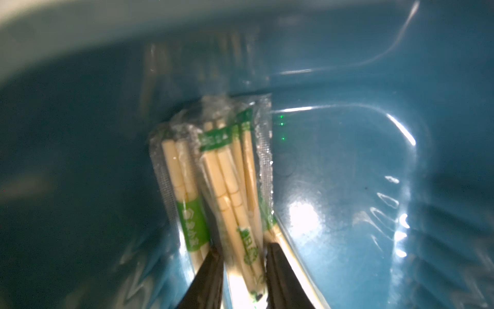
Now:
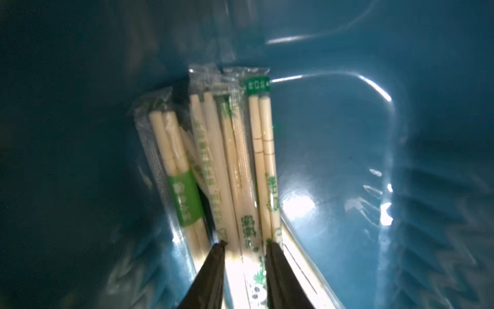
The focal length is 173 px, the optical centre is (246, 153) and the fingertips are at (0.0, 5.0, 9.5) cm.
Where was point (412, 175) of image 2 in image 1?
[430, 211]
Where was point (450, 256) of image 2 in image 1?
[462, 295]
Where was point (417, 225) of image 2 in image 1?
[433, 261]
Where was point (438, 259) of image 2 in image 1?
[450, 295]
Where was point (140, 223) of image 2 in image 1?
[151, 240]
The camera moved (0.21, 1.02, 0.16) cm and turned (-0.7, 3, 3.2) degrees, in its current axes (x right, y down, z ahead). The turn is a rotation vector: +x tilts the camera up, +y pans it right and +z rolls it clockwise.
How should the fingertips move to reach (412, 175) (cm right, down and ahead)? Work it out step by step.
In image 1: (430, 211)
Lens distortion: small, but non-square pixels can throw off triangulation
Estimated depth ≈ 8.9 cm
Right of the camera = (x - centre x) * depth / focal length = (412 - 246) * 8.9 / 173 = 8.5 cm
Down from the camera = (y - centre y) * depth / focal length = (175 - 153) * 8.9 / 173 = 1.1 cm
Offset = (right, down, depth) - fingertips = (8.5, 1.1, 8.9) - (0.0, 5.0, 9.5) = (8.5, -3.9, -0.6) cm
Between the fingers? no
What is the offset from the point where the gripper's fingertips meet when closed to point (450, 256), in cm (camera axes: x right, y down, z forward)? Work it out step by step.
In image 1: (462, 295)
Lens distortion: small, but non-square pixels can throw off triangulation
Estimated depth ≈ 8.2 cm
Right of the camera ≈ 9.8 cm
Down from the camera ≈ 4.6 cm
Offset = (right, down, depth) - fingertips = (9.8, 4.6, 8.2) - (0.0, 5.0, 9.5) = (9.8, -0.4, -1.3) cm
Between the fingers? no
